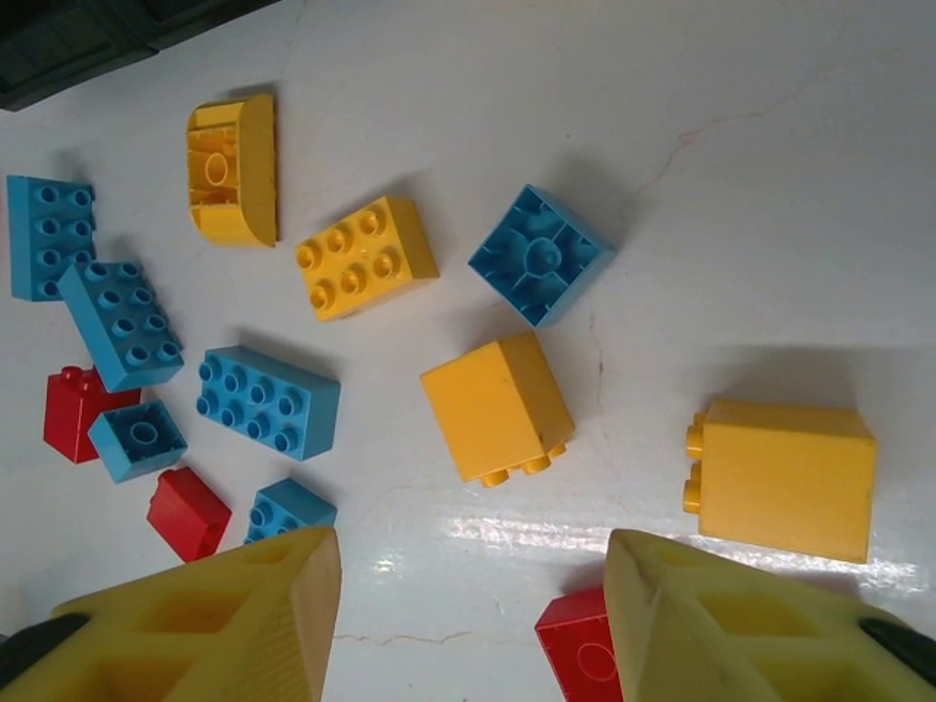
Q: Assess: is the blue lego located at (x=541, y=256) narrow enough for a finger spread of 10 millimetres? Yes or no?
A: no
Q: width of the yellow lego located at (x=495, y=398) less than 100 millimetres? Yes or no?
A: yes
Q: Moving the yellow lego located at (x=495, y=398) toward the blue square brick located at (x=50, y=211): up or down, as seen in the picture?
A: up
Q: the move from the yellow lego located at (x=495, y=398) to the blue lego located at (x=541, y=256) in camera left/right, up/down, forward/back? (in mm)
A: 16 to the right, 45 up, 9 forward
Q: As the image shows it, is the blue square brick located at (x=50, y=211) left or right of the blue lego located at (x=541, y=256)?
A: left
Q: Is the blue square brick located at (x=50, y=211) supposed to come closer to the camera or go farther from the camera to get to the yellow lego located at (x=495, y=398)?
A: closer
